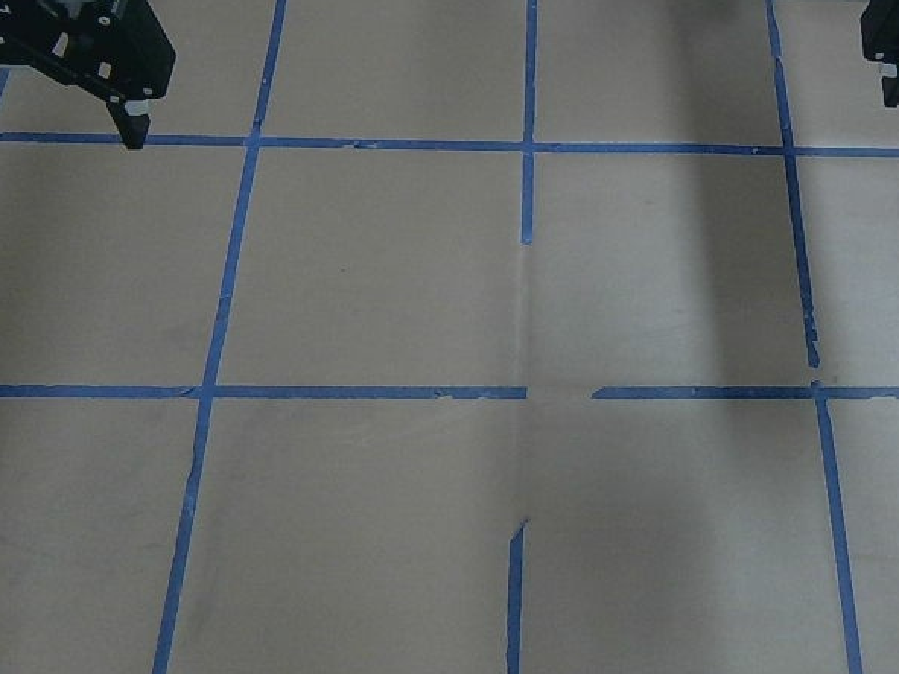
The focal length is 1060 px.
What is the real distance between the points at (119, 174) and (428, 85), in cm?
28.4
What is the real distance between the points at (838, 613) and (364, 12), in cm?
69.3
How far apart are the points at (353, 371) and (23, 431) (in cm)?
25.3
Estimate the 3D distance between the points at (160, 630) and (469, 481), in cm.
23.8
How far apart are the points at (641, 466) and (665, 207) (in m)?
0.237
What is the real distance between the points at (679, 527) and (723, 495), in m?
0.043
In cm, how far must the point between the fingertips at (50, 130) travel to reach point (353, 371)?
35.2
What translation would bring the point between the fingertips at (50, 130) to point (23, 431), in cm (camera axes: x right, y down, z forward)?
-15.8, 20.8, 25.9
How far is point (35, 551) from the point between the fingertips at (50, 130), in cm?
37.5
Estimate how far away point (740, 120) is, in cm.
99.4
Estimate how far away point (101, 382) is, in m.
0.838
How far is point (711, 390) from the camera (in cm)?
86.2
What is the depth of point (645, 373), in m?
0.866
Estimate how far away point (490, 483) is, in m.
0.816
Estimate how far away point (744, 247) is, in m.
0.934
